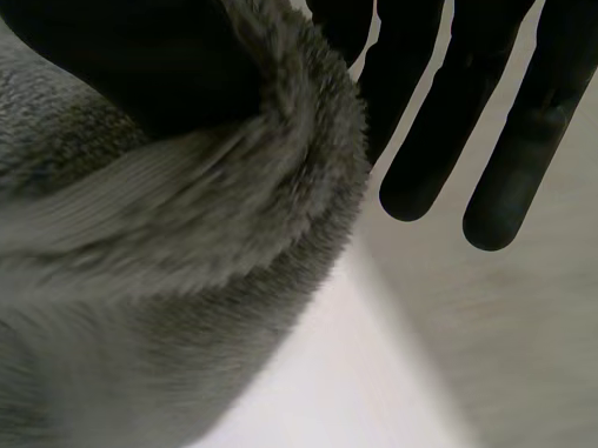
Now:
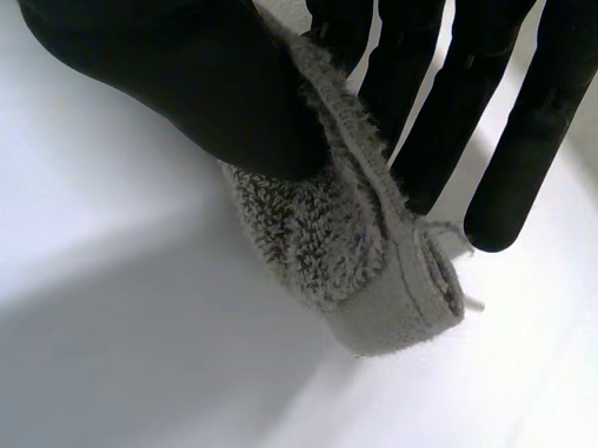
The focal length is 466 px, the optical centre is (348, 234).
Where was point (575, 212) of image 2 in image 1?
[380, 410]
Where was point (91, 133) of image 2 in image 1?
out of view
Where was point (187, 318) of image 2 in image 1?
out of view
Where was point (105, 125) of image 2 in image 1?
out of view
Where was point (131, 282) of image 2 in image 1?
out of view
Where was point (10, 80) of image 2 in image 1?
out of view
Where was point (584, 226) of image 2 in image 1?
[388, 423]
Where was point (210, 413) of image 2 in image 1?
out of view
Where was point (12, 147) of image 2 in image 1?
out of view
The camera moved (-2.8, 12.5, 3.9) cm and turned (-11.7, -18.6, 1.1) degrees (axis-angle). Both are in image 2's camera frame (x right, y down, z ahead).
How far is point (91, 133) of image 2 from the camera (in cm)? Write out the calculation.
Match in image 1: out of view, so can't triangulate
Estimated depth ≈ 19.6 cm
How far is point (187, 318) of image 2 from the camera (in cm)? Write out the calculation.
Match in image 1: out of view, so can't triangulate
Estimated depth ≈ 19.0 cm
